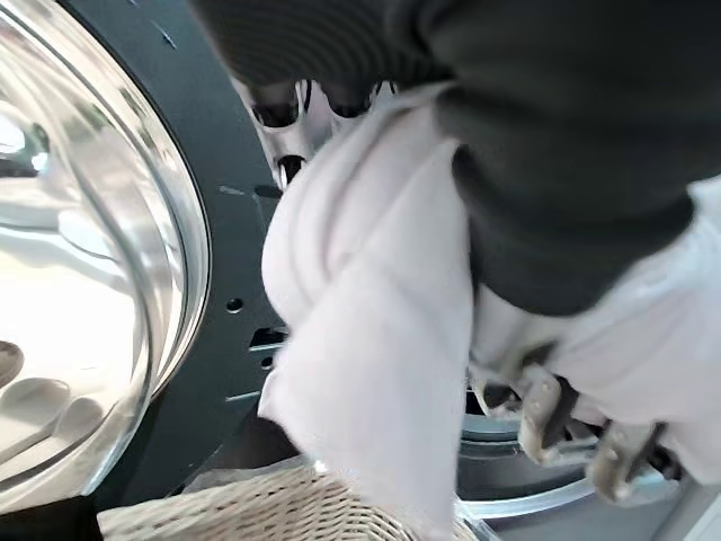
deeper object, the spot at pixel (229,318) vs the spot at pixel (306,34):
the spot at pixel (229,318)
farther-by the spot at pixel (201,330) vs the spot at pixel (668,281):
6.7 in
the spot at pixel (393,504) distance from viewpoint:
3.1 in
real distance the spot at pixel (316,41) to the spot at pixel (393,504):
3.7 in
distance between the spot at pixel (229,318) and the spot at pixel (306,34):
8.7 in
